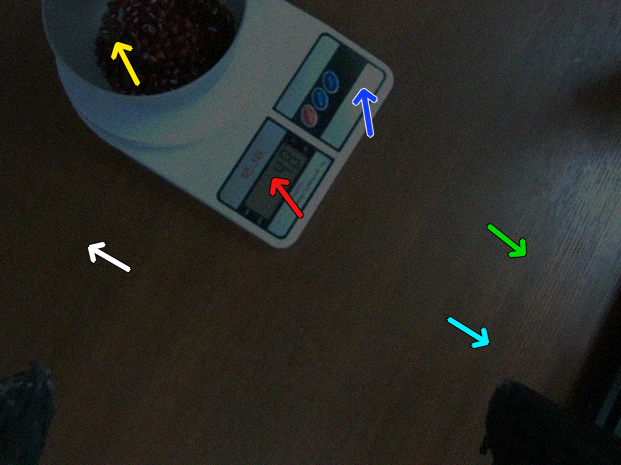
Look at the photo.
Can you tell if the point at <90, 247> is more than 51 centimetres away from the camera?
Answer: No
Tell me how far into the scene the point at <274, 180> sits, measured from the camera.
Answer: 32 centimetres
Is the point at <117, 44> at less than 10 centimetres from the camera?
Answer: No
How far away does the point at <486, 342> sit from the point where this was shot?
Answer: 33 centimetres
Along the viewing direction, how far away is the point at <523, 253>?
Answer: 34 centimetres
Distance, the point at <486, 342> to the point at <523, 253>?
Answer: 7 centimetres
